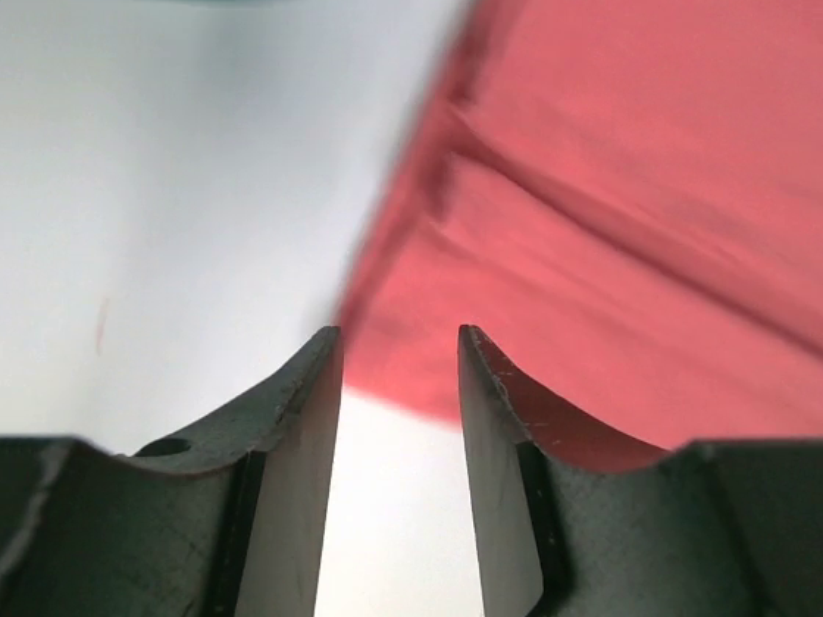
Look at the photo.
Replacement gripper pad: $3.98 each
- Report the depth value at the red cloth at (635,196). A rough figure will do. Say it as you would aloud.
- twenty-three centimetres
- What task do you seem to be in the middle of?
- I seem to be picking up or folding a piece of fabric on a white surface.
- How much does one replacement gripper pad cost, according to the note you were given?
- $3.98
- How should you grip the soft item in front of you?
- Pinch an edge or fold gently.
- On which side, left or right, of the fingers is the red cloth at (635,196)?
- right
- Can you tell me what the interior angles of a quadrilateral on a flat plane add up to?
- They add up to 360 degrees.
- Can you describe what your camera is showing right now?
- Two dark gripper fingers are pointed at a creased red cloth lying on a white surface, with a bit of something greenish at the top left edge.
